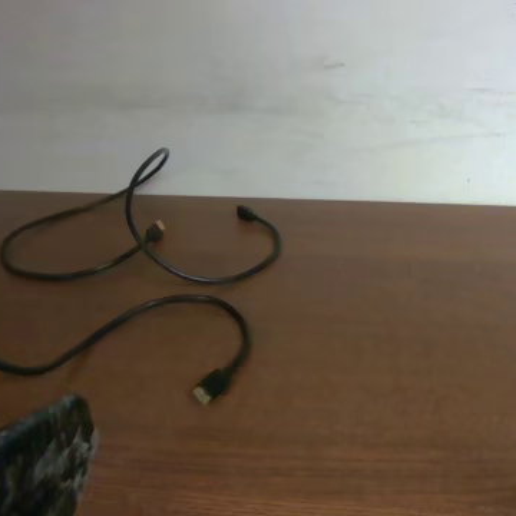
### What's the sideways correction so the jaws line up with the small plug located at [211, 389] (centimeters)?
left: 8.0 centimeters

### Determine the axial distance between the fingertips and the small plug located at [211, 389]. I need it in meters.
0.183 meters

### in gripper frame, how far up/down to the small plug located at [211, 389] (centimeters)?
down: 15.4 centimeters

